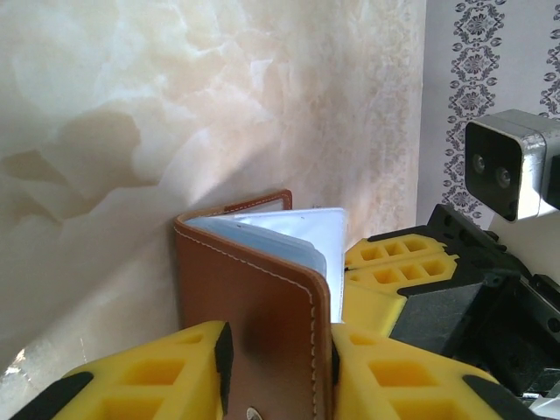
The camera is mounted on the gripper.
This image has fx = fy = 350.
Work out which of pixel (416, 82) and pixel (337, 23) is closer to the camera. -> pixel (337, 23)
What's the z-distance of pixel (18, 213) from the camera? Roughly is fine. Say it as you would aloud. -> eight centimetres
Is it more than 8 centimetres from the camera to pixel (418, 284)? -> yep
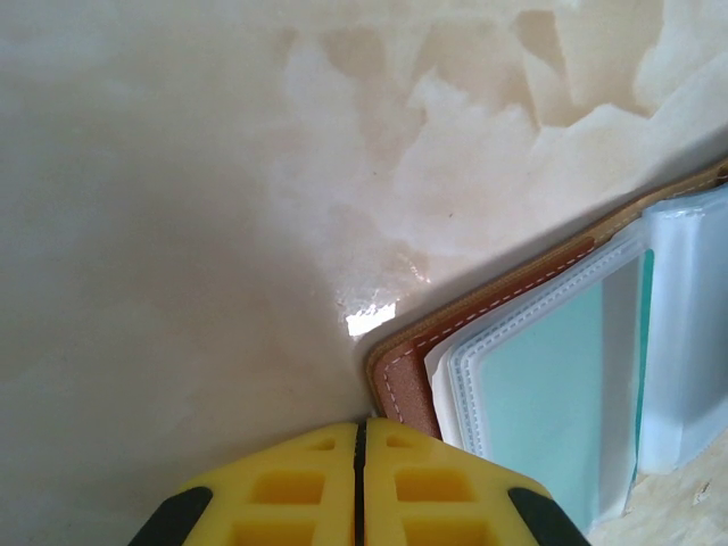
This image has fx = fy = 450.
What's the z-distance of pixel (157, 463) from the camera? Roughly is fine. Say it as you would aloud. -> seven centimetres
Is it more than 10 centimetres from the camera to pixel (157, 298)? -> nope
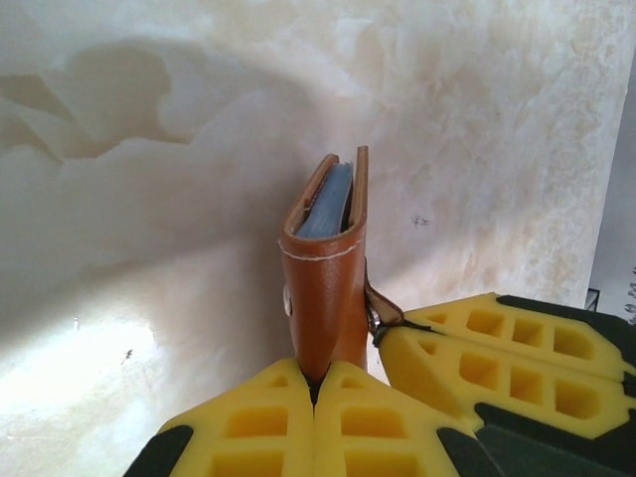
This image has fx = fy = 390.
What's the z-distance of pixel (84, 390) from the camera? Roughly is fine. Say it as you would aloud. -> eleven centimetres
Is it more than 6 centimetres from the camera to pixel (52, 81)? -> yep
